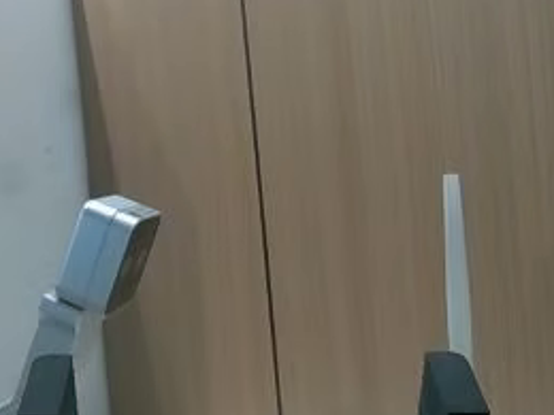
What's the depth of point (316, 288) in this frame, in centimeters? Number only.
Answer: 74
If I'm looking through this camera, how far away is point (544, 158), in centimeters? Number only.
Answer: 54
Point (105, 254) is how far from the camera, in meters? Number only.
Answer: 0.32
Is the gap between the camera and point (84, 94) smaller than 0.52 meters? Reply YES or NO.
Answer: NO
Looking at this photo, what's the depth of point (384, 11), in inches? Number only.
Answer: 25
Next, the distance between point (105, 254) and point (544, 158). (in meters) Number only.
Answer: 0.33
